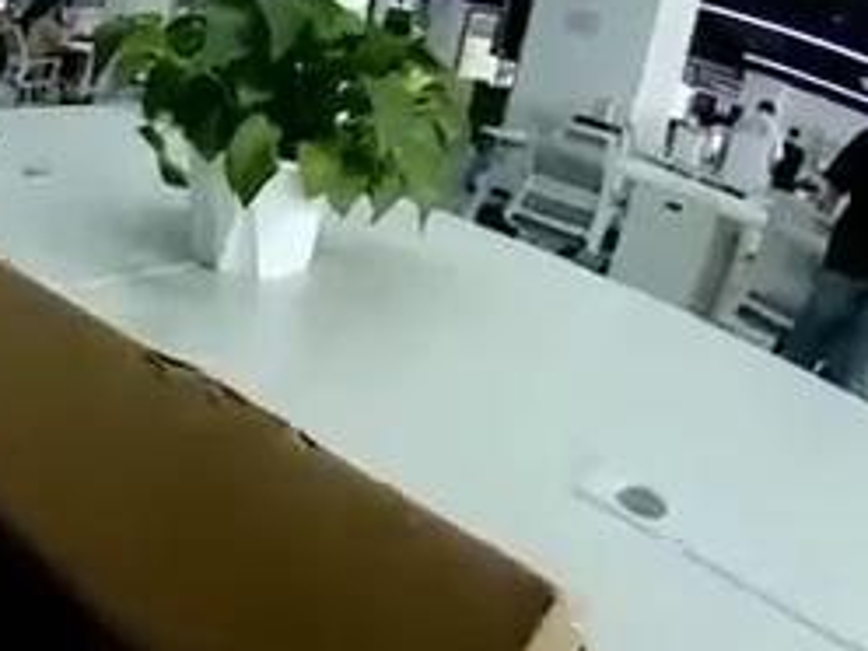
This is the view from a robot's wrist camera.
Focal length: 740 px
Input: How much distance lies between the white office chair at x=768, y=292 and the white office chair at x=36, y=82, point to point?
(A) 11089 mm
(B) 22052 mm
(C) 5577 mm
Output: C
